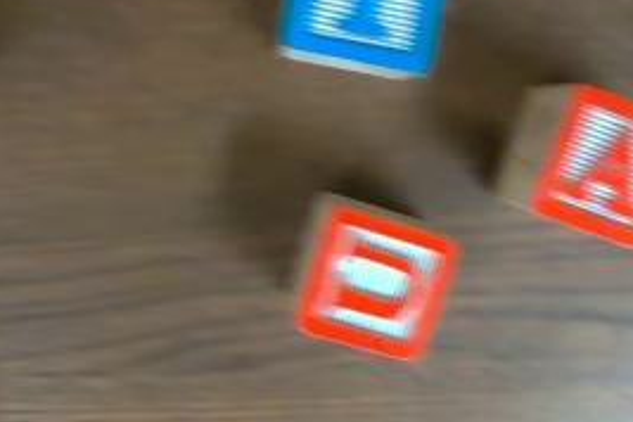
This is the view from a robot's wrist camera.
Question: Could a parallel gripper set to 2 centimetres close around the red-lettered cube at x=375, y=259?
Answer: no

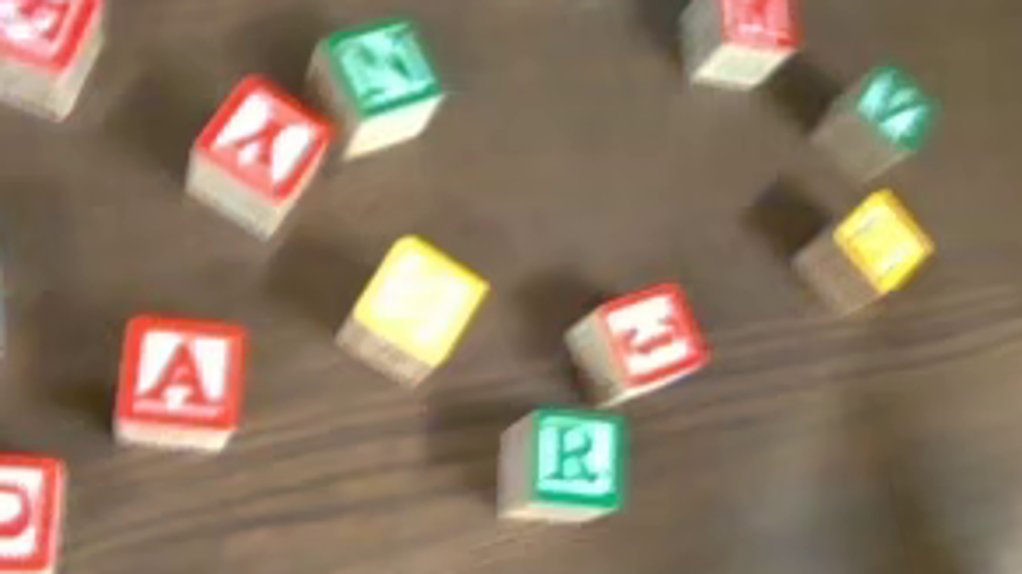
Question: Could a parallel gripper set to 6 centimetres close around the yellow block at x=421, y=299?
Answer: yes

